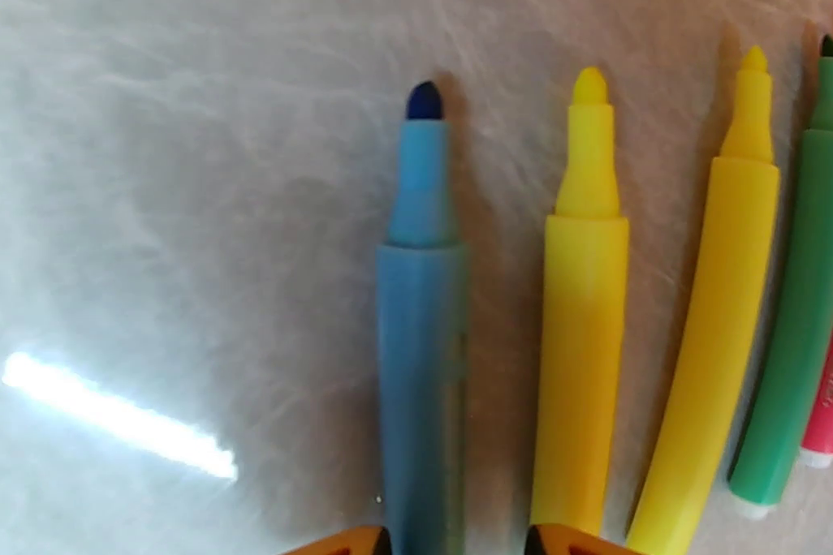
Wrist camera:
Operator: For a person standing opposite the camera and facing it, which side of the teal pen located at (x=424, y=263) is the green plastic felt-tip pen located at (x=827, y=153) on from their point of view, right or left?
Robot: left
Operator: If the teal pen located at (x=424, y=263) were nudged slightly rightward in the image, would it get farther sideways from the green plastic felt-tip pen located at (x=827, y=153)?
Robot: no
